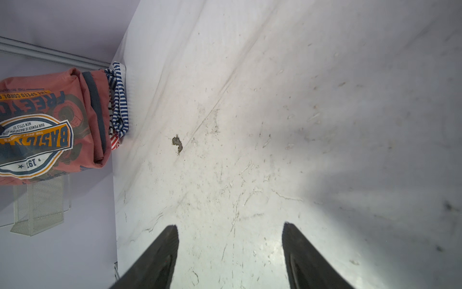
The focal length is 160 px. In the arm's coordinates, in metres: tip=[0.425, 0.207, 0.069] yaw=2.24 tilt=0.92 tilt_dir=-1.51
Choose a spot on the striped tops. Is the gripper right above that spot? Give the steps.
Striped tops: at (120, 99)
Going straight down, the gripper lands at: (272, 209)
Error right in the picture ≈ -0.419 m
Error up in the picture ≈ 0.149 m
Picture right, in the arm's axes = (cos(yaw), sin(yaw)) = (cos(2.24), sin(2.24)) = (-0.620, 0.784)
Picture up, in the arm's axes = (-sin(yaw), cos(yaw)) = (-0.784, -0.620)
Move = error right × picture right + error up × picture up = -0.419 × (-0.620, 0.784) + 0.149 × (-0.784, -0.620) = (0.143, -0.421) m
New position = tip + move = (0.425, 0.207) + (0.143, -0.421) = (0.568, -0.214) m
Length of the move = √(0.143² + (-0.421)²) = 0.445 m
Lined up (within 0.02 m)? 0.445 ≥ 0.02, so no
